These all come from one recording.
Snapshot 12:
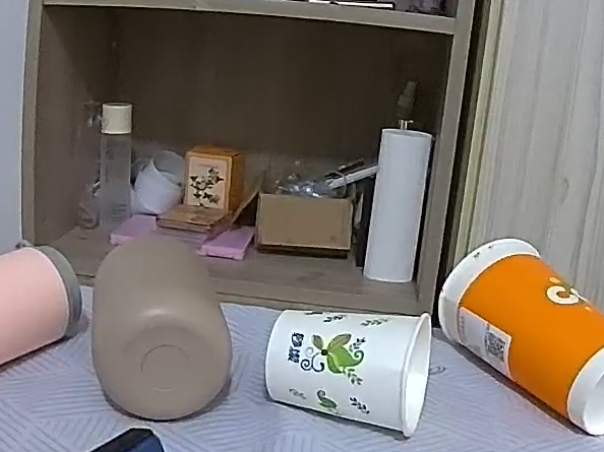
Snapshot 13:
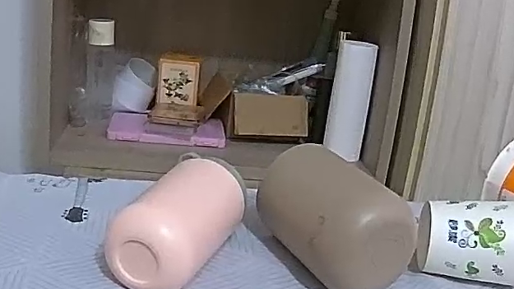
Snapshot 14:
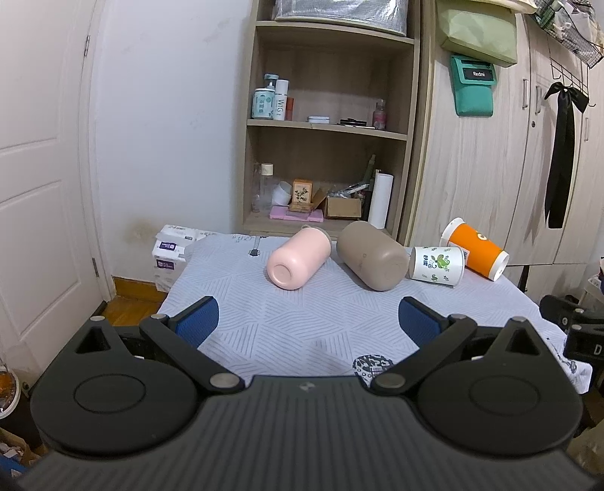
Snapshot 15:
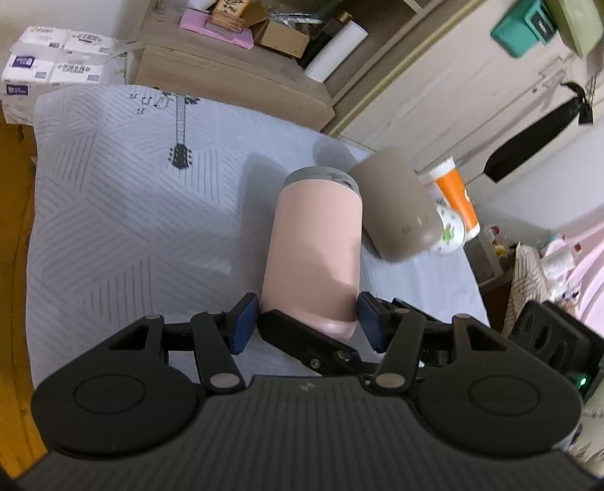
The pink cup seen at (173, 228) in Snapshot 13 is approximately 5.8 centimetres in width.
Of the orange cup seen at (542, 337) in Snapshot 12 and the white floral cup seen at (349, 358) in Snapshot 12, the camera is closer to the white floral cup.
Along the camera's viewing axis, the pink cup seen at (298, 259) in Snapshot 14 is 36.5 centimetres out.
